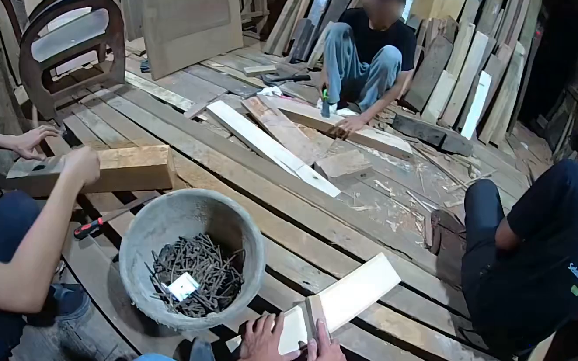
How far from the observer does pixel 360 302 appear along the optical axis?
63.7 centimetres

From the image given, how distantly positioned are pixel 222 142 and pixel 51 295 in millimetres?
788

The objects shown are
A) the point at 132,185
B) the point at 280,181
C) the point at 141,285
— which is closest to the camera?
the point at 141,285

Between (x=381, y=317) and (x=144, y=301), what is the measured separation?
576 mm

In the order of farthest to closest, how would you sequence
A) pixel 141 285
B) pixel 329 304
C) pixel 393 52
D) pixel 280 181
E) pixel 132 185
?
pixel 393 52
pixel 280 181
pixel 132 185
pixel 329 304
pixel 141 285

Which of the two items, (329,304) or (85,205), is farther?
(85,205)

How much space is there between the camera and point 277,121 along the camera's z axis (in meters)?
1.160

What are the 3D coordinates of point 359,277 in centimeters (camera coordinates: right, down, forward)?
(19.6, 26.4, 68.8)

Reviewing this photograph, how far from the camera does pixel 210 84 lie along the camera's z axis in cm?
137.5

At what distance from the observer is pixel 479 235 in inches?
27.53

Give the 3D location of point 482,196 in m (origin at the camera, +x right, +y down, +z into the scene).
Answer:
(0.705, 0.059, 0.789)

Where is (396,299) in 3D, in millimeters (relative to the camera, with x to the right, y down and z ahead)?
(305, 331, 660)

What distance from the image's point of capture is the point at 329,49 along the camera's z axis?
114.1 centimetres

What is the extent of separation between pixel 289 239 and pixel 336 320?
0.261 meters

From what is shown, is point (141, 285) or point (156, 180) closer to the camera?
point (141, 285)

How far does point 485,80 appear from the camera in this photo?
4.375 ft

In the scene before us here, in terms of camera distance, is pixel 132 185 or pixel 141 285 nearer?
pixel 141 285

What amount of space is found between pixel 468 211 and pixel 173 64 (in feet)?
5.322

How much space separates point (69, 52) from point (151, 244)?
110.6 cm

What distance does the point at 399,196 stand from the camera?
1079mm

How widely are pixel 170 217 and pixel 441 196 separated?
1122 mm

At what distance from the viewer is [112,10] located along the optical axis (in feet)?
2.737

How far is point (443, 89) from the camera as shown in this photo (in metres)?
1.443
